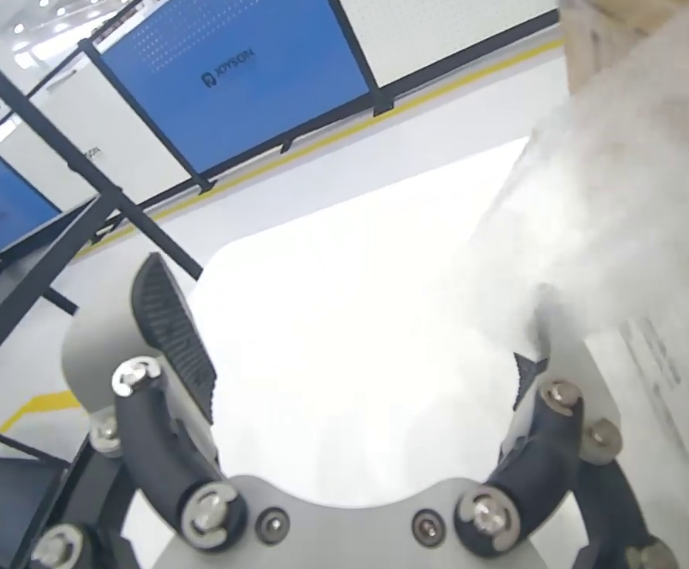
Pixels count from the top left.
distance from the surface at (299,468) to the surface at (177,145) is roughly 2.9m
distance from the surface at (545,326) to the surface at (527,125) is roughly 1.6m
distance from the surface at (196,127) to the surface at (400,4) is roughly 1.5m
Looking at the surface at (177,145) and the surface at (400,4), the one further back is the surface at (177,145).
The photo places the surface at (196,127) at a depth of 2.5m.
